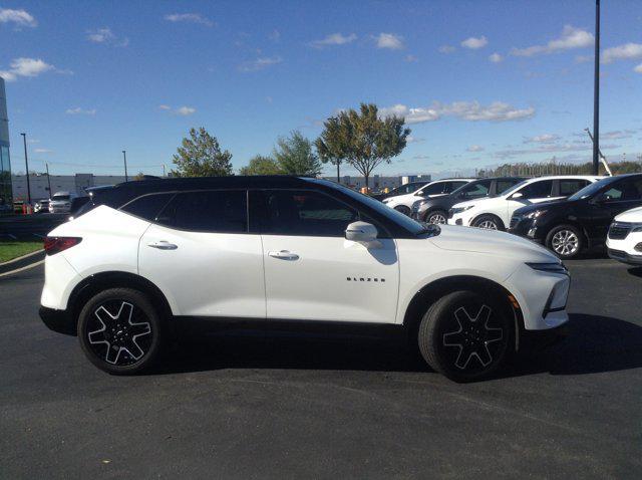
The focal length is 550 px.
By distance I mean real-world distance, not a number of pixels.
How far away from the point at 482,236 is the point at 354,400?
1.81 metres

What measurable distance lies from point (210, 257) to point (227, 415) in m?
1.27

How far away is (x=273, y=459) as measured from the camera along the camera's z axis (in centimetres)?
333

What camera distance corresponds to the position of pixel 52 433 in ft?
12.3

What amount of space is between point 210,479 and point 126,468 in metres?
0.54

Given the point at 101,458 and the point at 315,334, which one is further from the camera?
the point at 315,334

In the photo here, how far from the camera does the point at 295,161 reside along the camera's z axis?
43719 millimetres

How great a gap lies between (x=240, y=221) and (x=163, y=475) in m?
2.15

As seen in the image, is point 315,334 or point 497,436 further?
point 315,334

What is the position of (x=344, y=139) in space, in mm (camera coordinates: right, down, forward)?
(1569, -6708, 36844)

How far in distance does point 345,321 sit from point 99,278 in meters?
2.11

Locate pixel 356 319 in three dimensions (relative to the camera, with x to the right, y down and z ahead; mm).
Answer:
(287, 643, 4465)

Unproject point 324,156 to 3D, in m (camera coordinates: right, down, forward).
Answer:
(0.24, -5.82, 38.50)

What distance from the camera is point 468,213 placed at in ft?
45.0

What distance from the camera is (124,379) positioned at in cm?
474

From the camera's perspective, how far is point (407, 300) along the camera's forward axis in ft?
14.5

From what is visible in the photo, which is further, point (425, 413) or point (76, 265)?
point (76, 265)

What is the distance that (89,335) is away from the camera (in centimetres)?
472

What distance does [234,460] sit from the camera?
10.9ft

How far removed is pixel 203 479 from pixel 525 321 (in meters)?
2.71

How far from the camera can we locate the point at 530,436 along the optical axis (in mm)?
3586
